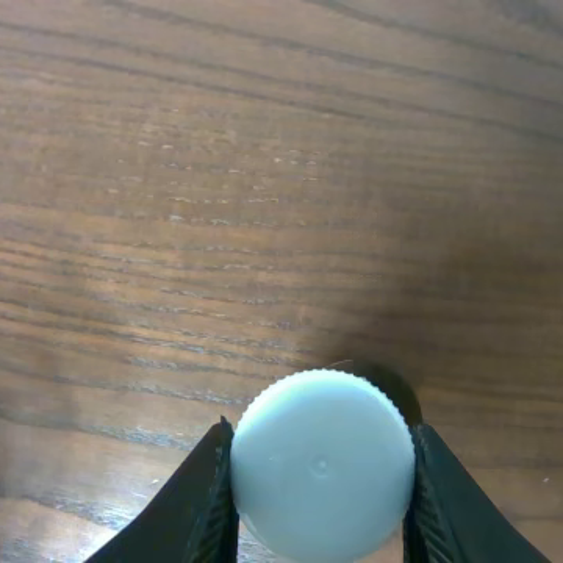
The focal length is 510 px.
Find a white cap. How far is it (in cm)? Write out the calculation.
Position in the image: (322, 452)
Edge pixels: (232, 466), (413, 466)
Size in pixels = 413 - 232 = 181 px
Physical size ≈ 2.8 cm
Depth = focal length × physical size / size in pixels = 510 × 2.8 / 181 = 7.9 cm
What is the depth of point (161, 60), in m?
0.223
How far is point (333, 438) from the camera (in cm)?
7.5
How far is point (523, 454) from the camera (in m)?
0.182
